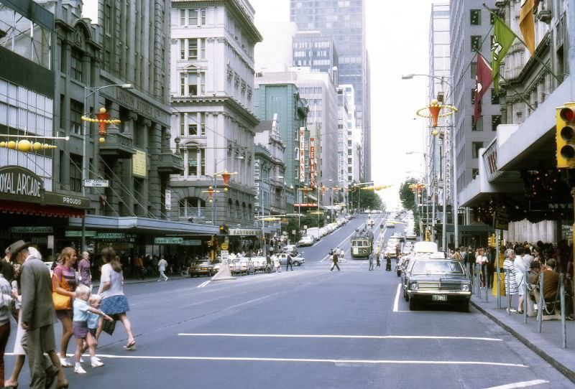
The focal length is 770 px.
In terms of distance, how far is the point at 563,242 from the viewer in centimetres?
2416

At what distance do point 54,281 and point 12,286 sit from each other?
4.25 metres

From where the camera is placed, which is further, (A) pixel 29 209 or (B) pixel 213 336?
(A) pixel 29 209

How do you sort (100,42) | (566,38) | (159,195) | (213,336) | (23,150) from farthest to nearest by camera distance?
(159,195), (100,42), (566,38), (23,150), (213,336)

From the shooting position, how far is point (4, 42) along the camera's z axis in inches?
1548

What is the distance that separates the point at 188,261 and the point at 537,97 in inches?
1267

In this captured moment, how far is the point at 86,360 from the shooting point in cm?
1242

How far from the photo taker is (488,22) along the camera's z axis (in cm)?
7794

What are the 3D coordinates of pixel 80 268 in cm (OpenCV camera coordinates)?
(-525, 187, 1953)

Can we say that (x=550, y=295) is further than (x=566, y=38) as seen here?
No

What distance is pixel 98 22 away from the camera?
173ft

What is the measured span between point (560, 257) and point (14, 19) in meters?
30.1

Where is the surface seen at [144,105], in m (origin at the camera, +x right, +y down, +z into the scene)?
(-11.31, -7.09, 61.16)

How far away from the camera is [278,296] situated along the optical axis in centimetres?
2814

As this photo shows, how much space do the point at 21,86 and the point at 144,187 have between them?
22.2 metres

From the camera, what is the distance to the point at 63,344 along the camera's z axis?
11.6 metres

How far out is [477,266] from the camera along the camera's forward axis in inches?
1120

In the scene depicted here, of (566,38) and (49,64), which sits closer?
(566,38)

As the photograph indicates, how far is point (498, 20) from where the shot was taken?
20688mm

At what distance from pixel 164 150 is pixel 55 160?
2060 cm

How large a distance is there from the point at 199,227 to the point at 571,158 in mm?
50300

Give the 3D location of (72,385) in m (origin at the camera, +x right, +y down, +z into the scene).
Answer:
(-2.81, 2.51, 10.09)

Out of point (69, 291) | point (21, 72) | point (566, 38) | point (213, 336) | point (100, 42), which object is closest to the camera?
point (69, 291)
